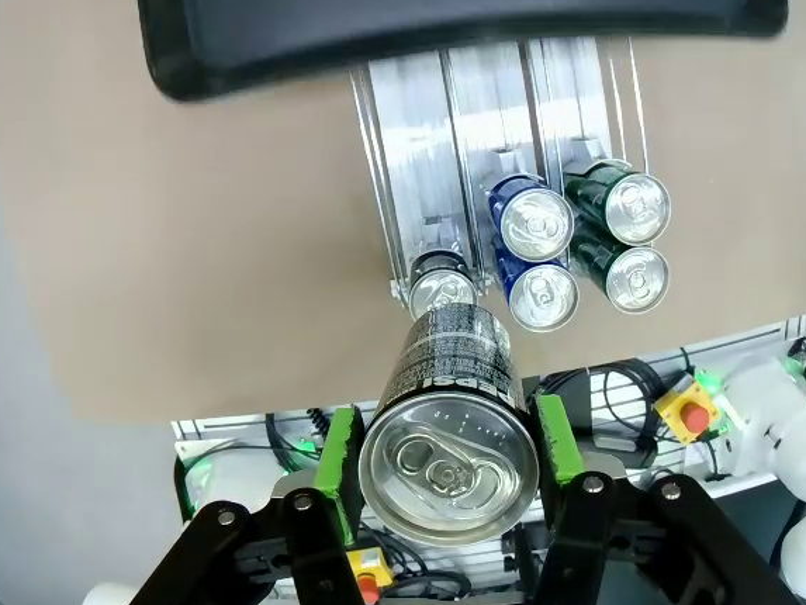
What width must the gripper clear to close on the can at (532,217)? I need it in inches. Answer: I'd estimate 2.0 in.
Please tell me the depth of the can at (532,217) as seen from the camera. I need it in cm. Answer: It's roughly 34.1 cm from the lens.
